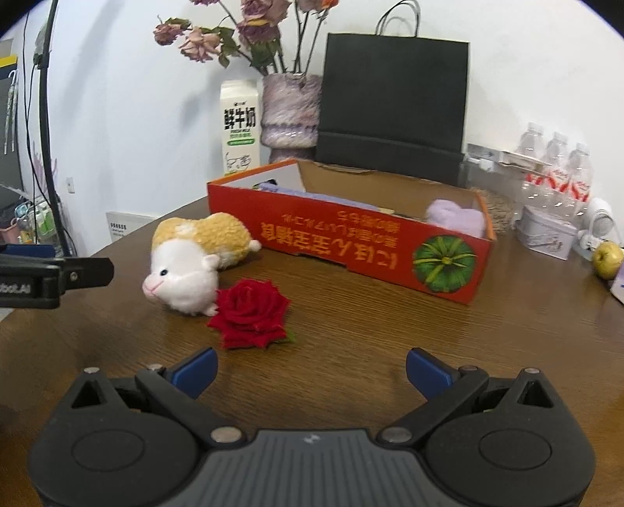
How far away does point (424, 204) sit from the point where this was shot? A rough figure will do.
Approximately 43 centimeters.

How far is point (445, 305) to point (442, 419)? A rough figure will do.
Approximately 21 centimeters.

Need to know how much deeper point (450, 358) is than point (119, 383). A rough figure will do.
Approximately 12 centimeters.

How far into the scene is point (414, 246), counting from the camera? A rough figure will do.
Approximately 25 centimeters.

How much is the distance from point (414, 246) to point (322, 37)? A rough figure will do.
Approximately 53 centimeters.

Of point (442, 419) and point (322, 37), which is a longer way from the camera?
Point (322, 37).

